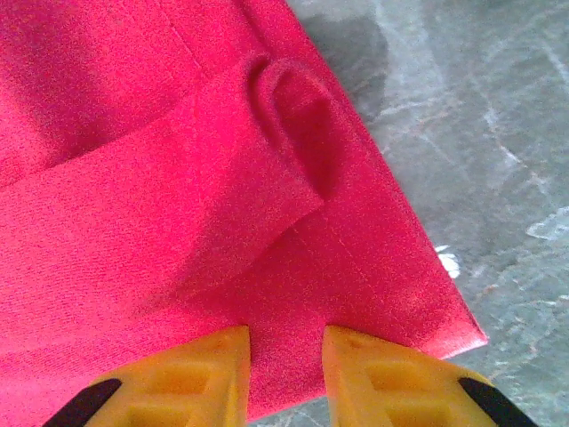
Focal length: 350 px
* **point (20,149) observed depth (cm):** 8
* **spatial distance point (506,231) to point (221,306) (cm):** 7
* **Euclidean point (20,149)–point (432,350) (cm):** 11
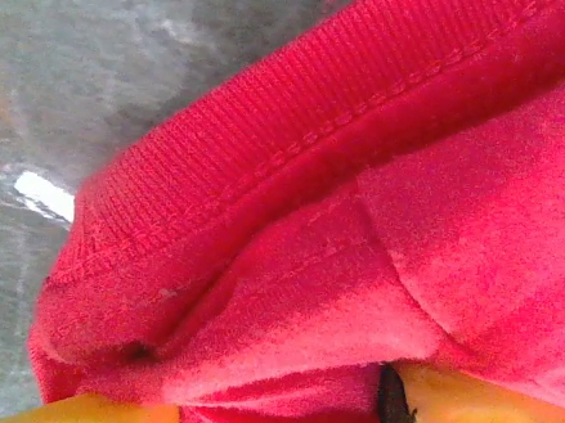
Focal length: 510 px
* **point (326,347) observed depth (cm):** 8
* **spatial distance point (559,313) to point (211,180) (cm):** 6
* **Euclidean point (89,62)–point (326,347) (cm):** 5
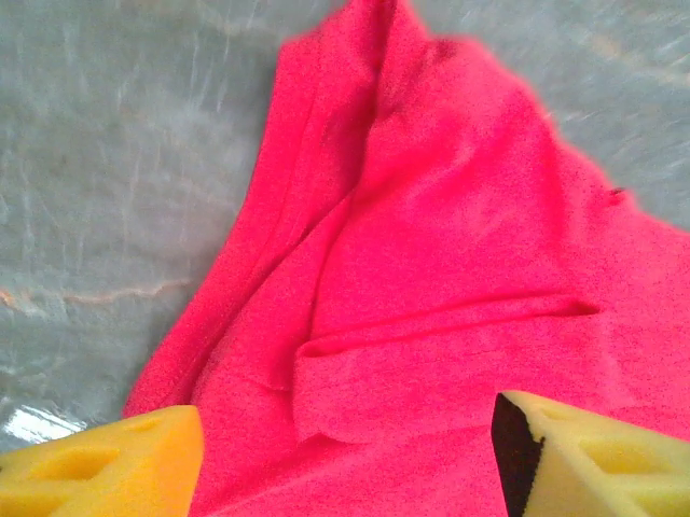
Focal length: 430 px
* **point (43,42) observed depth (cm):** 17
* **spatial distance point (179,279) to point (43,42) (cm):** 11
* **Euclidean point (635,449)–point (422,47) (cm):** 18
